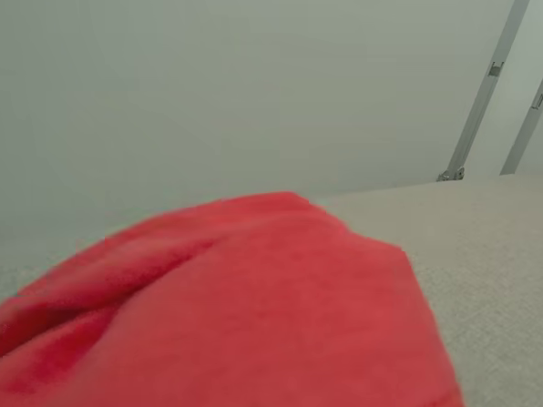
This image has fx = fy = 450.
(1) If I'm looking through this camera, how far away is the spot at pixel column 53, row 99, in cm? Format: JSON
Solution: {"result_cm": 53.3}
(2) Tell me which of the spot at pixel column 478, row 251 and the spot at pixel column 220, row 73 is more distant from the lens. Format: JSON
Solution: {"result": "spot at pixel column 220, row 73"}
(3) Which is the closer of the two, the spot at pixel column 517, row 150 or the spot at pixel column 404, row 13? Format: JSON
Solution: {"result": "spot at pixel column 404, row 13"}
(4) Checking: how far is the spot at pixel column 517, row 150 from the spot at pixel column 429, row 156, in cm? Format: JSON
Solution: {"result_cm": 21.6}
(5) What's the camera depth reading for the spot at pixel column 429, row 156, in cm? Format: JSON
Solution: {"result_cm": 102.7}
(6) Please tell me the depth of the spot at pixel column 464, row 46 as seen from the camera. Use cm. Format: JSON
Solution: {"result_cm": 91.5}
